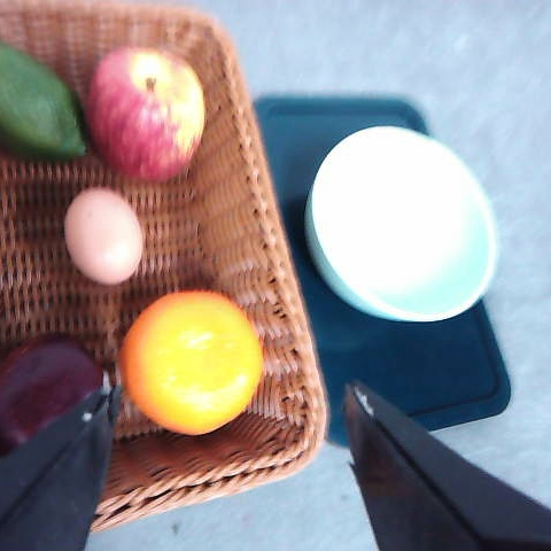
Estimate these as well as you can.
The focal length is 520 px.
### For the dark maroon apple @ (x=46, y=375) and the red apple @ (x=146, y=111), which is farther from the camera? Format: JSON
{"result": "red apple"}

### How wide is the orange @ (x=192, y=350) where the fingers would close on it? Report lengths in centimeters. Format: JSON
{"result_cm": 7.4}

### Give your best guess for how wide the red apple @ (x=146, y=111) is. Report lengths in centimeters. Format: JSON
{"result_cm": 6.7}

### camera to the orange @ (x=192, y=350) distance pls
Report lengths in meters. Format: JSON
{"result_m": 0.269}

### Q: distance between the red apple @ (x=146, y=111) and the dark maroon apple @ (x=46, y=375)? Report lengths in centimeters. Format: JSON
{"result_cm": 15.0}

